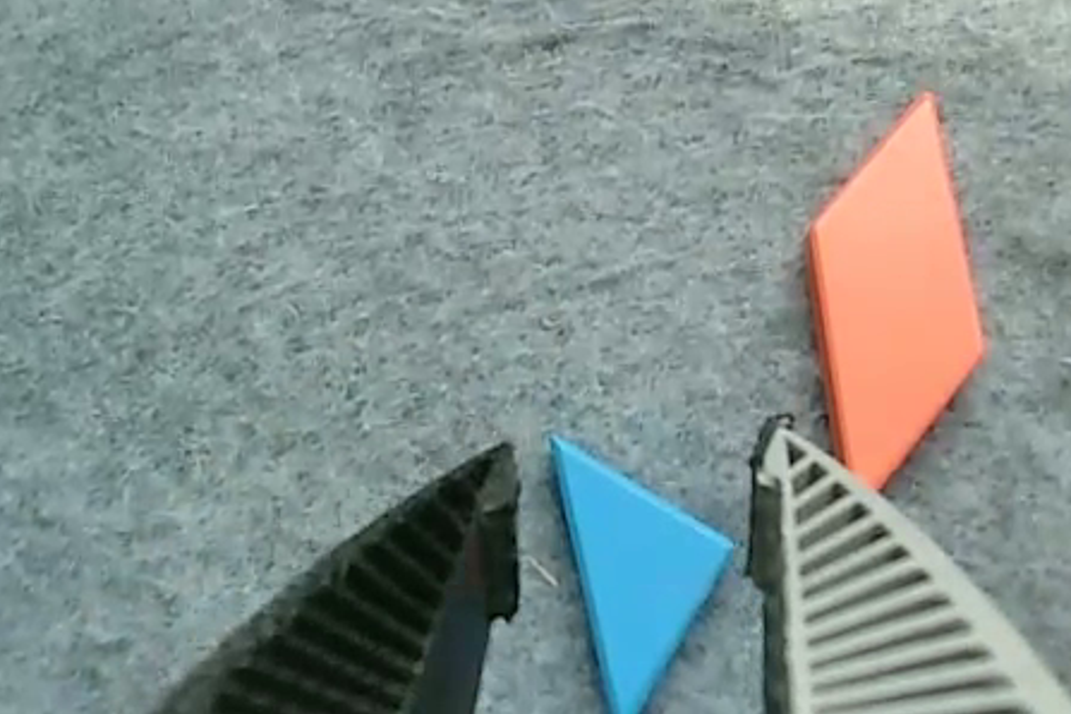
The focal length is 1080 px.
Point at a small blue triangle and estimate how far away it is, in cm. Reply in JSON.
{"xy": [638, 569], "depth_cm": 16.7}
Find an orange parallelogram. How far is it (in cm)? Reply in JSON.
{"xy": [899, 298], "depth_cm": 17.6}
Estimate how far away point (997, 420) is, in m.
0.18
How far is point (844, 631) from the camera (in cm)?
8.8
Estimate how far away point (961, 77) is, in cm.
19.9
